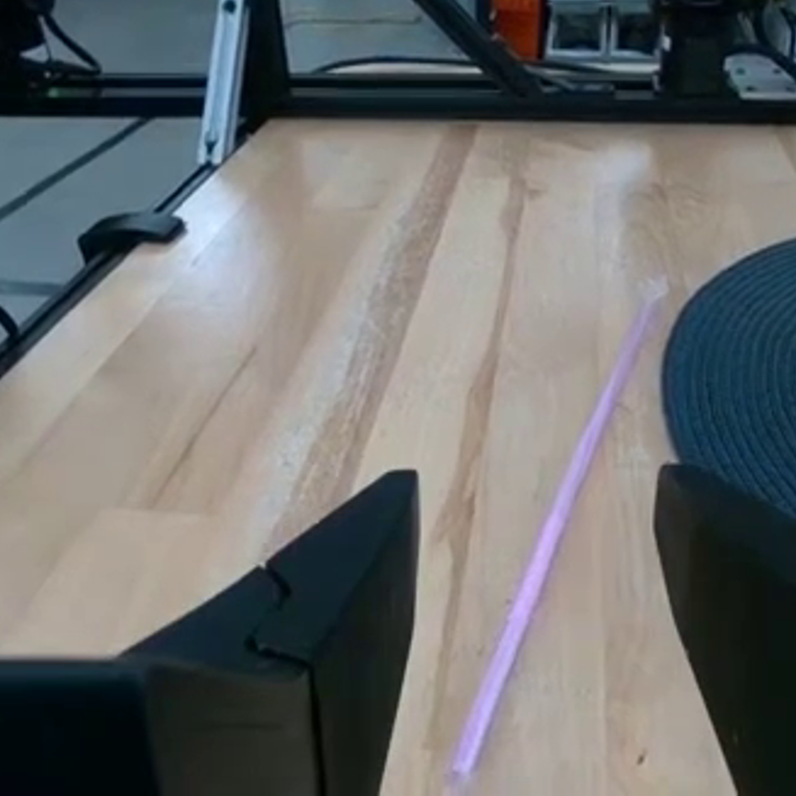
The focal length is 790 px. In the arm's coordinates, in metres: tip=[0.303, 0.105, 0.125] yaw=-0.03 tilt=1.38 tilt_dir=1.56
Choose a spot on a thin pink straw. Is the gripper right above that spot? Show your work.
Thin pink straw: at (517, 624)
Where the gripper would land: below the picture
Gap right in the picture: about -0.001 m
Gap up in the picture: about 0.085 m
Picture right, in the arm's axes = (cos(yaw), sin(yaw)) = (cos(-0.03), sin(-0.03)) = (1.000, -0.030)
Picture up, in the arm's axes = (-sin(yaw), cos(yaw)) = (0.030, 1.000)
Move = gap right * picture right + gap up * picture up = -0.001 * (1.000, -0.030) + 0.085 * (0.030, 1.000) = (0.002, 0.085) m
New position = tip + move = (0.303, 0.105) + (0.002, 0.085) = (0.305, 0.190) m
Distance to move = sqrt(0.002^2 + 0.085^2) = 0.085 m
Lined up (within 0.02 m)? 0.085 >= 0.02, so no
